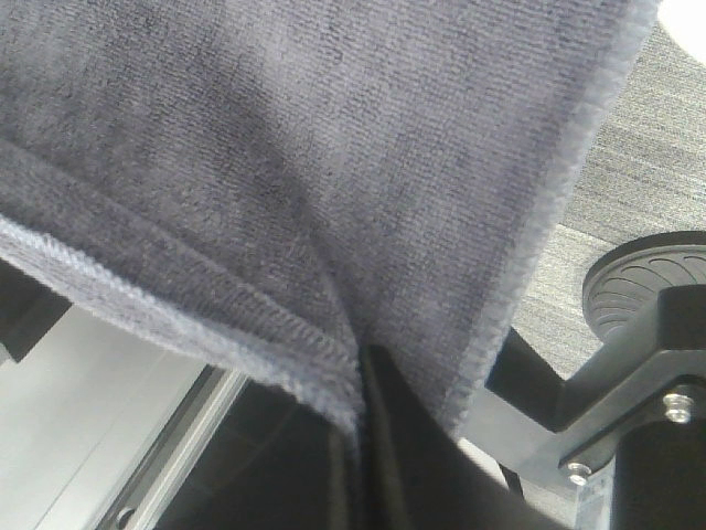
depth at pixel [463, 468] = 2.9 in.
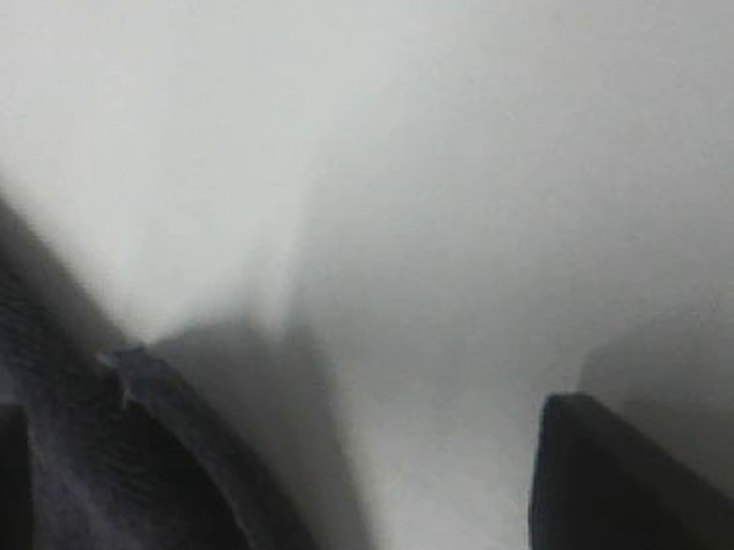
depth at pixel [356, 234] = 5.5 in.
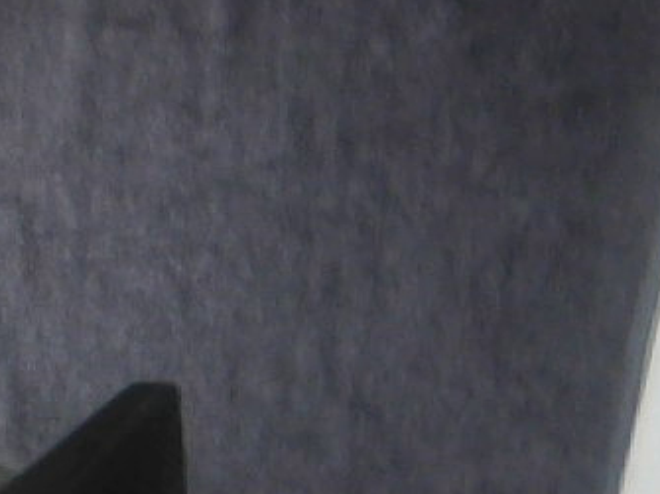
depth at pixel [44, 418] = 18.0 in.
